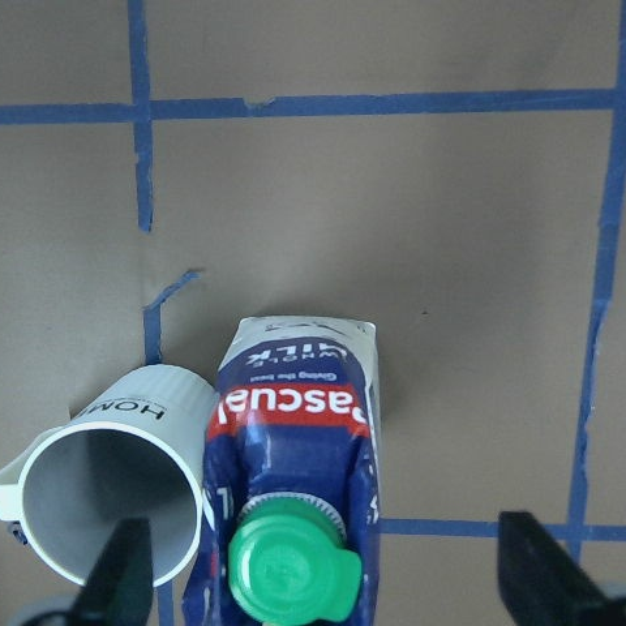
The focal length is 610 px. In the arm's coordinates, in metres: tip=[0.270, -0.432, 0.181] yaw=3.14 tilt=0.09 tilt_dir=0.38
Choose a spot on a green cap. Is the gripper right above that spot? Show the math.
Green cap: at (292, 574)
Going straight down, the gripper lands at: (321, 531)
Offset right in the image: about -0.007 m
Offset up in the image: about -0.006 m
Image right, in the arm's axes = (cos(yaw), sin(yaw)) = (cos(3.14), sin(3.14)) = (-1.000, 0.002)
Image up, in the arm's axes = (-sin(yaw), cos(yaw)) = (-0.002, -1.000)
Move = offset right * image right + offset up * image up = -0.007 * (-1.000, 0.002) + (-0.006) * (-0.002, -1.000) = (0.007, 0.006) m
Target = tip + move = (0.270, -0.432) + (0.007, 0.006) = (0.277, -0.426) m
Distance to move = sqrt(0.007^2 + 0.006^2) = 0.009 m
Lined up (within 0.02 m)? 0.009 < 0.02, so yes
